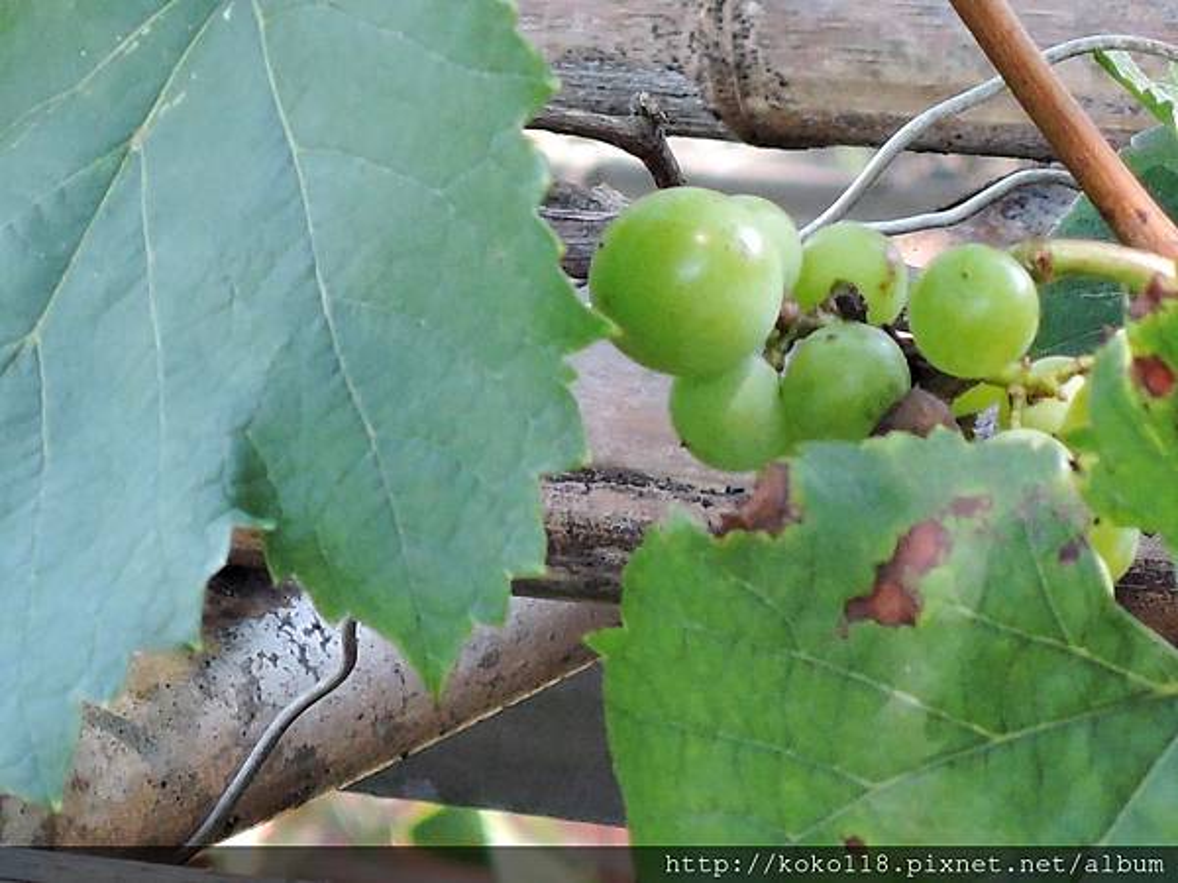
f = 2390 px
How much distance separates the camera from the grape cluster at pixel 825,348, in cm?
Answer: 21.3 cm.
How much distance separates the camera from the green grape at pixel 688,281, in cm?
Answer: 20.9 cm.
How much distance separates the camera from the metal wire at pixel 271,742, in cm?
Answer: 32.0 cm.
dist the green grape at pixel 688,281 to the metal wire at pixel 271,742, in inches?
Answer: 5.3 in.
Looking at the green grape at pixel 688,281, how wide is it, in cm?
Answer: 1.7 cm.
